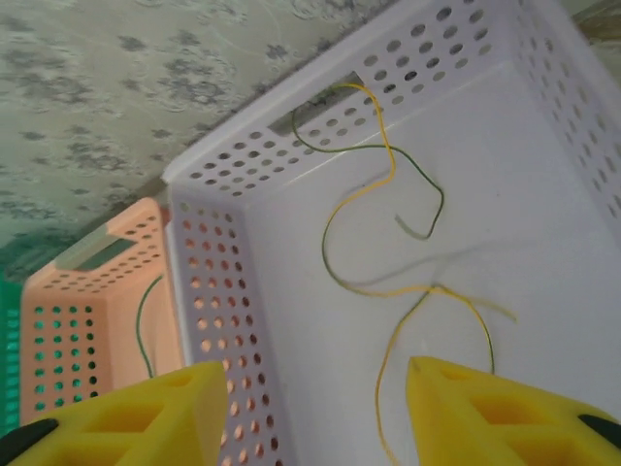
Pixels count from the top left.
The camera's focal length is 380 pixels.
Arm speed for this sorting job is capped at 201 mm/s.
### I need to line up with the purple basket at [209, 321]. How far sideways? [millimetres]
71 millimetres left

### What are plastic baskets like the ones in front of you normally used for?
Storing and organizing small items

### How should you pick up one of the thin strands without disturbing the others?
Grip it gently at a spot where it doesn't cross another strand, then lift it slowly.

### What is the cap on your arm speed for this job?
201 mm/s

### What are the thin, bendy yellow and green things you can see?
They look like pieces of thin wire or cord.

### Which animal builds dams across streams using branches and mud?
The beaver

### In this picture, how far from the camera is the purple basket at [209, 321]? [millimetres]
260 millimetres

